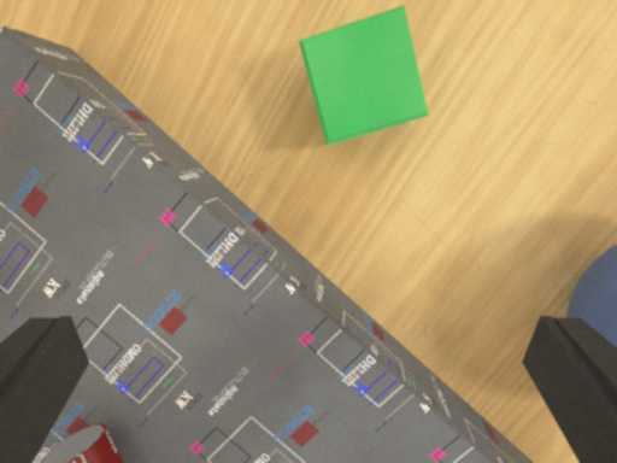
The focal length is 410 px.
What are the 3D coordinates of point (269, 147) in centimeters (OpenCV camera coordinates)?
(-1.4, -3.0, 14.7)

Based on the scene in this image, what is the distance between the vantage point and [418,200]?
0.15 m

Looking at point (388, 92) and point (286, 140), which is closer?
point (388, 92)

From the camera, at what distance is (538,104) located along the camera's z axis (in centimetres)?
13.5

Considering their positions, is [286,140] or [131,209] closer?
[131,209]

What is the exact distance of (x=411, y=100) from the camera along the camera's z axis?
4.38 inches

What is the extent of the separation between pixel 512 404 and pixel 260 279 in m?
0.11

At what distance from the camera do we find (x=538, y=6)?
12.9cm

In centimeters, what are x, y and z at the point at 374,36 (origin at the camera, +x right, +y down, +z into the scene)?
(1.8, -5.2, 10.9)

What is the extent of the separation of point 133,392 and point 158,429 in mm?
16

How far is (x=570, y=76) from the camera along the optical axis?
0.13 metres

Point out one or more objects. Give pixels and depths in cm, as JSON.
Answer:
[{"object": "cube", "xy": [364, 76], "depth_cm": 11.1}, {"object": "book", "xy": [193, 298], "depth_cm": 12.9}]

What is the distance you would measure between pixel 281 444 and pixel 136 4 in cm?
15.9

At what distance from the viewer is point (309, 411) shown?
0.438 feet

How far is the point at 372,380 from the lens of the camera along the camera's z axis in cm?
12.9

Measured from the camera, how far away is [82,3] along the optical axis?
0.14 metres

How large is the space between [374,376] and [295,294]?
0.119 feet
